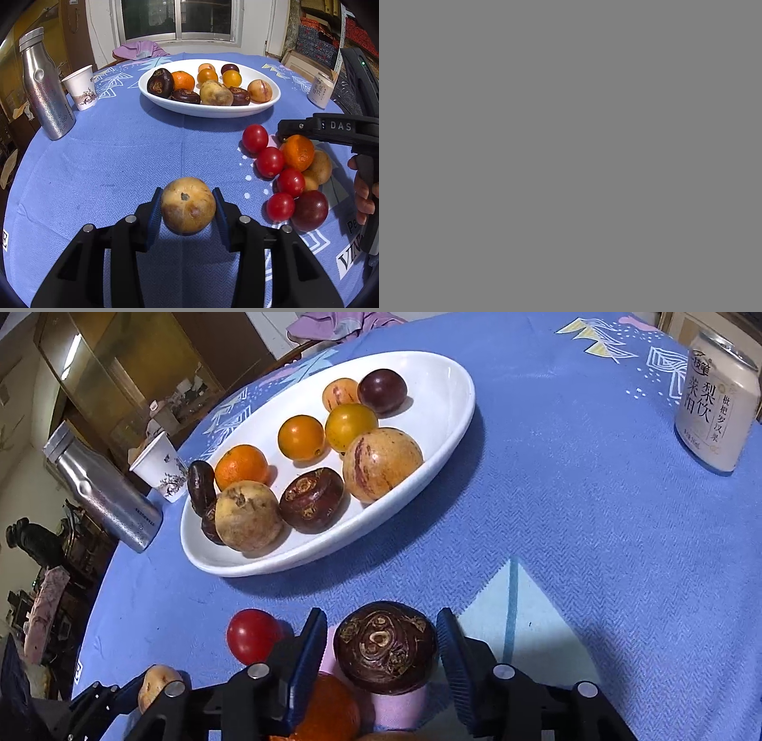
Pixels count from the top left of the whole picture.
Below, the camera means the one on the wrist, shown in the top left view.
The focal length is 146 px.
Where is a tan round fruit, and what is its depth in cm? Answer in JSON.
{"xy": [188, 205], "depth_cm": 9.3}
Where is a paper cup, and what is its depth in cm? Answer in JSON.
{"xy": [81, 87], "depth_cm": 20.6}
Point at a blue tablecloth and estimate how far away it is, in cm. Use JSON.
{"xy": [118, 152], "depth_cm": 16.3}
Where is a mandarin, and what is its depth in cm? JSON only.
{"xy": [297, 153], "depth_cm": 11.4}
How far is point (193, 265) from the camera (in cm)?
8.9
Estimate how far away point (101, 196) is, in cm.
12.6
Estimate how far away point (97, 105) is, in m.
0.245
